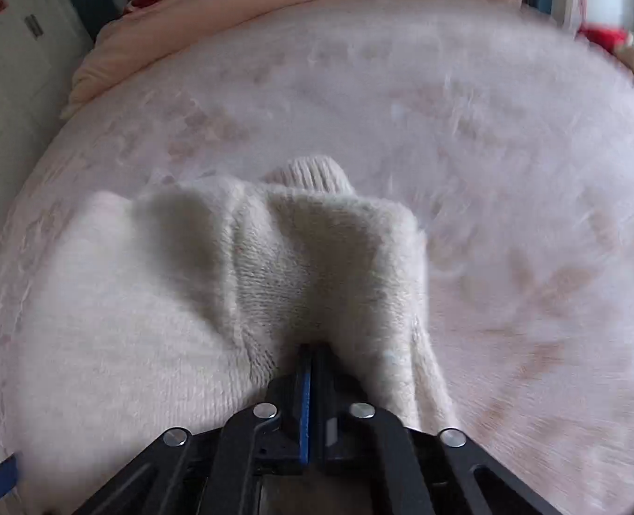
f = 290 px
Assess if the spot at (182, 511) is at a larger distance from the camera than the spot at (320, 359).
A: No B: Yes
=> A: No
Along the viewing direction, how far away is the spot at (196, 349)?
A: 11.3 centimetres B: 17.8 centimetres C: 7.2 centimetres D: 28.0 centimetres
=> A: 11.3 centimetres
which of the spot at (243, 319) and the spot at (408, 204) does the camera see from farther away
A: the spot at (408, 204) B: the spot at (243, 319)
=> A: the spot at (408, 204)
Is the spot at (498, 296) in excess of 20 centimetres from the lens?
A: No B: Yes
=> A: No
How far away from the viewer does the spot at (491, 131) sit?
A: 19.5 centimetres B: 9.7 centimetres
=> A: 19.5 centimetres
